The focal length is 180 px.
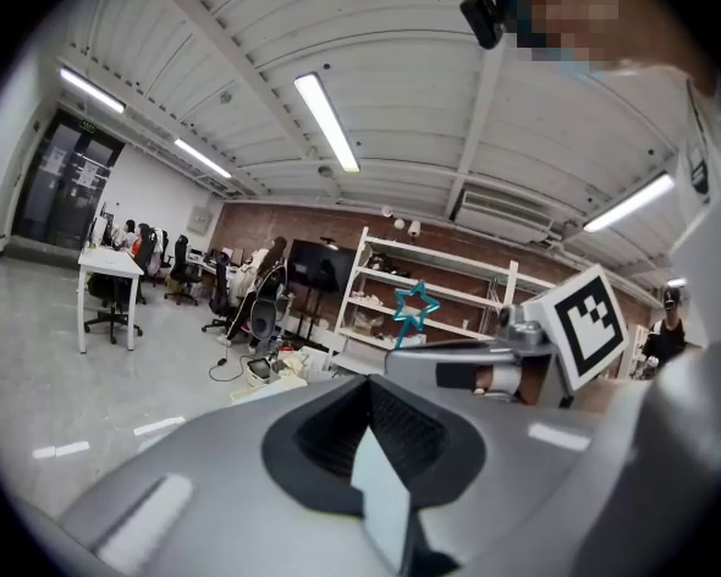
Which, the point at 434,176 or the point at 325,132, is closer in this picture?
the point at 325,132

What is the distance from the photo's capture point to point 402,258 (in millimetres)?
2784

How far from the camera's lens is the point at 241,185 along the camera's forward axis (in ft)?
11.888

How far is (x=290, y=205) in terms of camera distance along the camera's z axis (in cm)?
358.0

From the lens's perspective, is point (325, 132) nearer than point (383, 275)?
Yes

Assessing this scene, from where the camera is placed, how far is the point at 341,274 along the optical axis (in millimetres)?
2683

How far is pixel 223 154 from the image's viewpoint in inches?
98.53

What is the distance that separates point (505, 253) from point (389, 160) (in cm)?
224.3

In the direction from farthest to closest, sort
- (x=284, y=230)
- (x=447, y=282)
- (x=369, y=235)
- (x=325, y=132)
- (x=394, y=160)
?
1. (x=284, y=230)
2. (x=369, y=235)
3. (x=447, y=282)
4. (x=394, y=160)
5. (x=325, y=132)

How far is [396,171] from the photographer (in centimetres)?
227.4

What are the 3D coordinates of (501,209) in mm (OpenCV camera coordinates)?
(1780, -998, 1893)

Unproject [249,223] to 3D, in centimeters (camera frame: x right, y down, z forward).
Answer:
(-259.7, -153.9, 383.7)

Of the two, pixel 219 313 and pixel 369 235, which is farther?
pixel 369 235

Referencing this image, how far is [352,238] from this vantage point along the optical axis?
3.132 metres

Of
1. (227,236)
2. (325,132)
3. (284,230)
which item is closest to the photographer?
(325,132)

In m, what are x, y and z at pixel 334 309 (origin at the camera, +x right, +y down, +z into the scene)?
(-0.433, 0.354, 3.014)

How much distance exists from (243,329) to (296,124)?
2.871 m

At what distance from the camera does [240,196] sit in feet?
13.081

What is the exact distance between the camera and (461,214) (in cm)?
230.1

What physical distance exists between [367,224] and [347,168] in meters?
1.240

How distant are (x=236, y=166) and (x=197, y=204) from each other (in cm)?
181.4

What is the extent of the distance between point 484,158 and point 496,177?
34.5 cm

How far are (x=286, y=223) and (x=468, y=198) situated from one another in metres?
3.282
